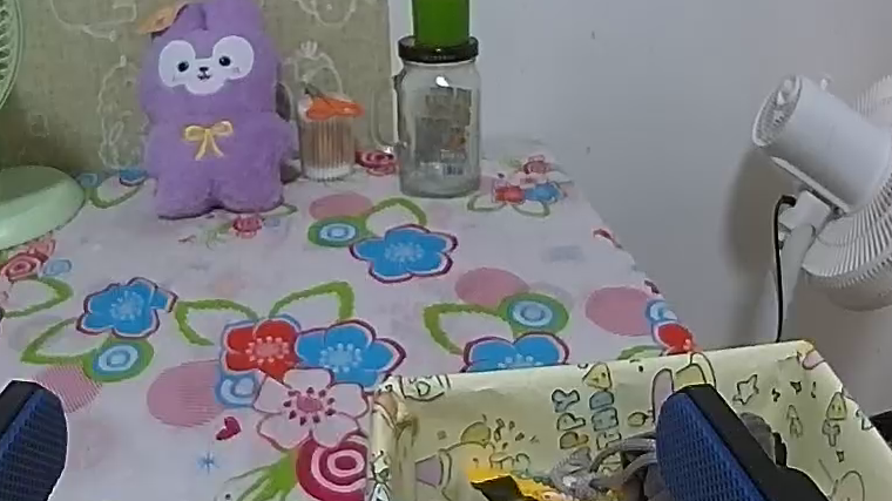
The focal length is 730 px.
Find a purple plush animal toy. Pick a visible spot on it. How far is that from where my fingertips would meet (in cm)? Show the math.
Where the fingertips would meet: at (364, 384), depth ≈ 12.9 cm
Purple plush animal toy: at (218, 146), depth ≈ 63.4 cm
Ahead = object depth − fingertip depth = 63.4 − 12.9 = 50.5 cm
Right of the fingertips ≈ -12.5 cm
Down from the fingertips ≈ -7.1 cm
Straight-line distance = √(ahead² + right² + down²) = √(50.5² + (-12.5)² + (-7.1)²) = 52.5 cm
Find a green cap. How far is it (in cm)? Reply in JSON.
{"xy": [439, 7], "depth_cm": 60.3}
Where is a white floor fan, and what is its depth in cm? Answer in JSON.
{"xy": [890, 171], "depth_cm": 62.0}
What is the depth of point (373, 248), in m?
0.580
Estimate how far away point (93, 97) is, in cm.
74.6
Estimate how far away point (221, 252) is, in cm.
58.5
